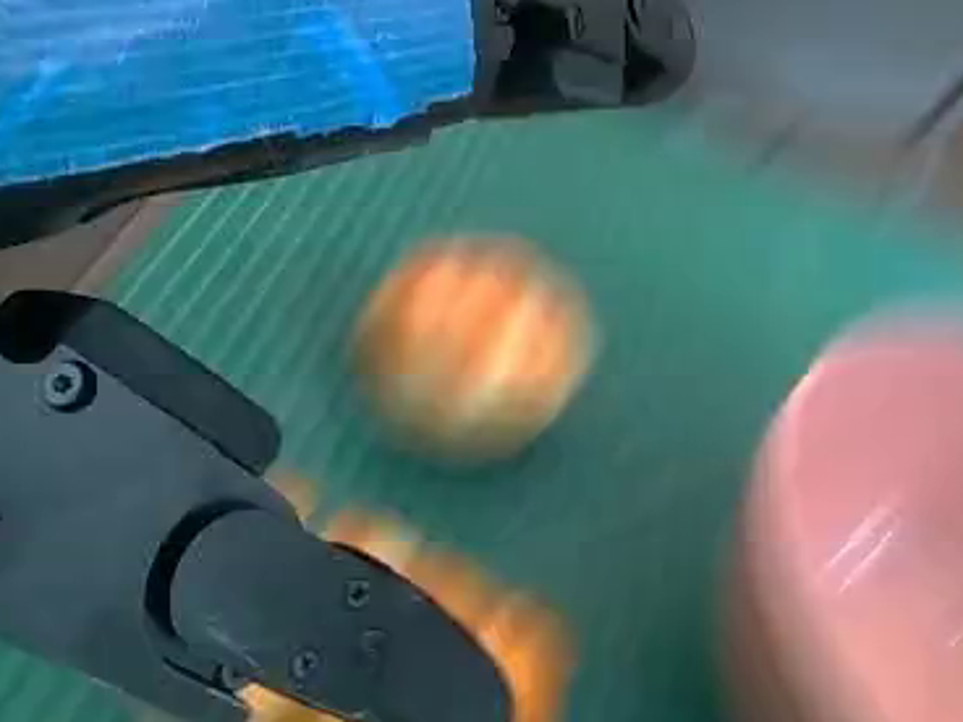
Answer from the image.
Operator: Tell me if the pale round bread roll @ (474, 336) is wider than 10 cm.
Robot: No
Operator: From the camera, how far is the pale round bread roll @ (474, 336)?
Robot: In camera coordinates, the pale round bread roll @ (474, 336) has a depth of 32.3 cm.
